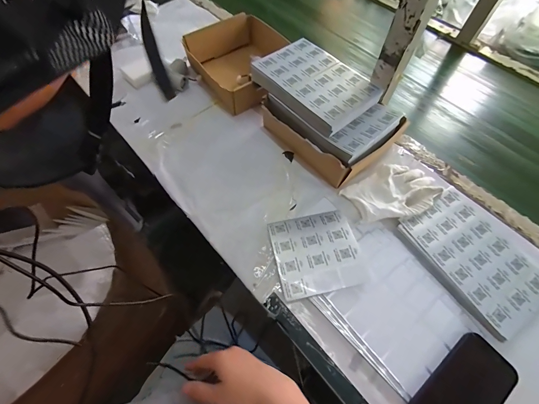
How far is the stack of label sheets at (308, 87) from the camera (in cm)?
50.7
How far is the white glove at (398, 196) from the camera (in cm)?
49.8
